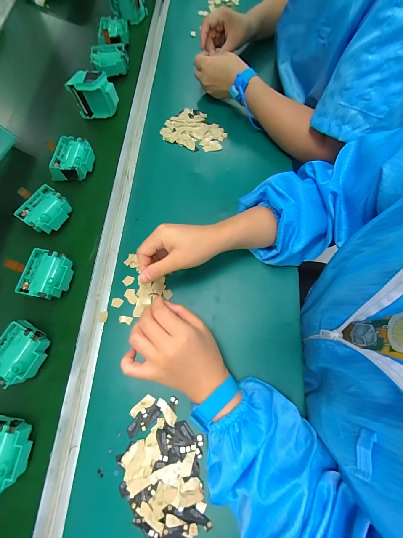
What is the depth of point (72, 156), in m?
0.451
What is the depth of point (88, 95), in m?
0.479
